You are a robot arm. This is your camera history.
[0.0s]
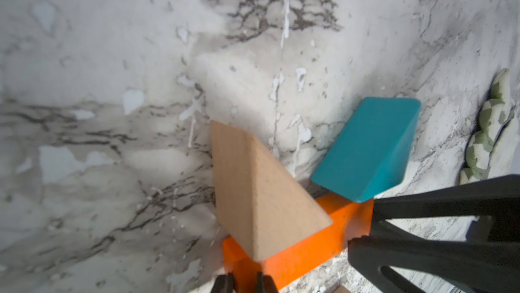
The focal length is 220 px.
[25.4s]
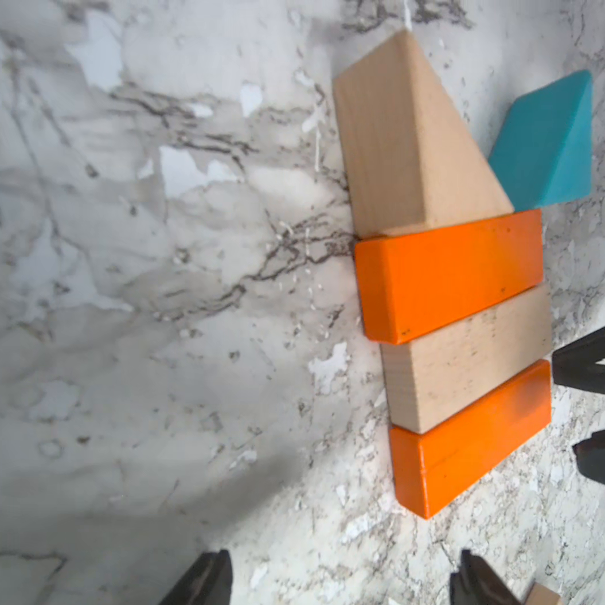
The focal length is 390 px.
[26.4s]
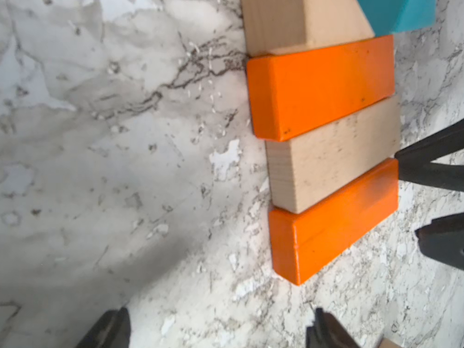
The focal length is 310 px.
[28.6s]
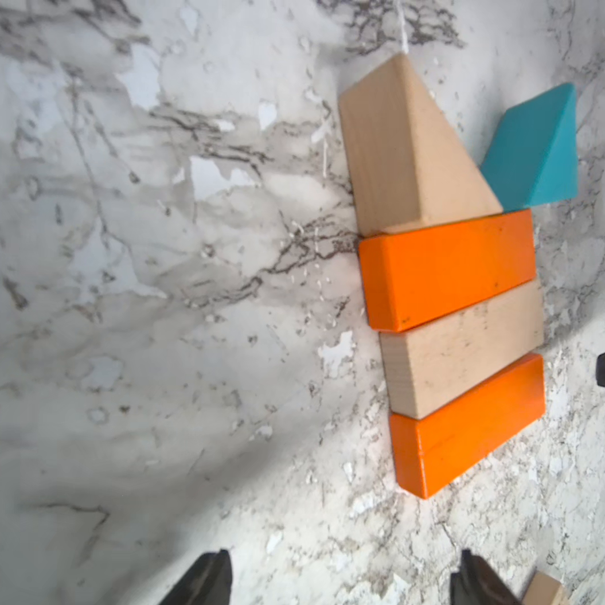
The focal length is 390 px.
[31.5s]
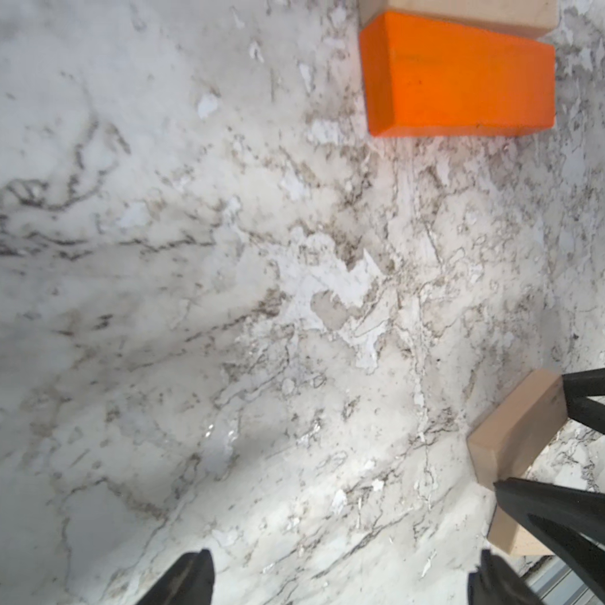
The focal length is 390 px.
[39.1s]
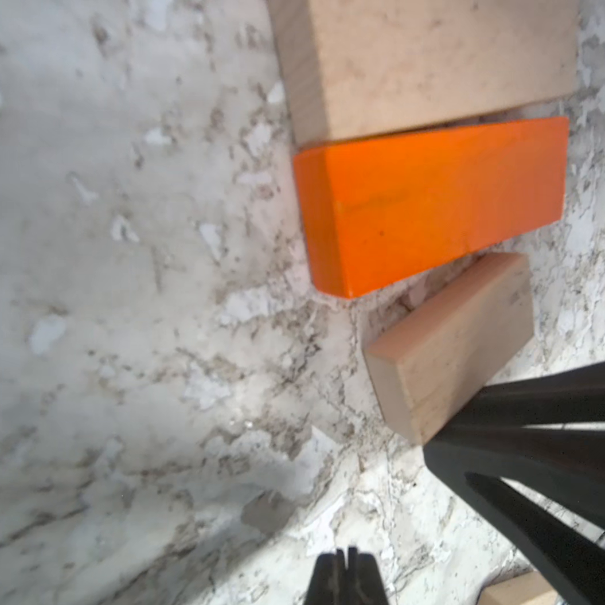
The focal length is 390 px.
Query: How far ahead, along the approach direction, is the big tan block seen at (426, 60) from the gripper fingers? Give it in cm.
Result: 3.5
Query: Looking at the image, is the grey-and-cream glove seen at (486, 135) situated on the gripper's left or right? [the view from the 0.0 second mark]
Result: right
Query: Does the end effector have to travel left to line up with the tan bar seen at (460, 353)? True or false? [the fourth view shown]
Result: false
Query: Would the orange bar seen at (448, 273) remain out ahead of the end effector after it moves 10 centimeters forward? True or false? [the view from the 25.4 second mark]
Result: false
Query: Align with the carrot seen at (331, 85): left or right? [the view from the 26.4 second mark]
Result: right
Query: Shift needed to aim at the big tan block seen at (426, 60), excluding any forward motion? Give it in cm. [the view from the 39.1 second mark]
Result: right by 1.9 / up by 10.2
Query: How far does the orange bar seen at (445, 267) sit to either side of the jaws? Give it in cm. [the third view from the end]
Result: right by 3.8
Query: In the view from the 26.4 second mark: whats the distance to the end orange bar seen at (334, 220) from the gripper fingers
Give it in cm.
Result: 7.2
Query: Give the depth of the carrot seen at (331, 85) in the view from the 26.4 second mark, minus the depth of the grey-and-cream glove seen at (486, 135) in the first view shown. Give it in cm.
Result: -15.0
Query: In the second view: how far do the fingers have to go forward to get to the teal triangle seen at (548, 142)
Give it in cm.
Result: 8.9
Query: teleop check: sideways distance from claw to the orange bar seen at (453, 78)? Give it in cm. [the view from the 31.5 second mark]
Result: right by 3.9
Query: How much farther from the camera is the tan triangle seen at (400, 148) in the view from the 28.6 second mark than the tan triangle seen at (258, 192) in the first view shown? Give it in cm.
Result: 4.1
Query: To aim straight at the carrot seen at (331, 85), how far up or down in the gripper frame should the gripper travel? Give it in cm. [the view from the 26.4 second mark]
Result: up by 5.3
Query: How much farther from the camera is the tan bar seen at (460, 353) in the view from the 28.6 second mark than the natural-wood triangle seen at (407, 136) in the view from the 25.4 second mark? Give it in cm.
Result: 4.9
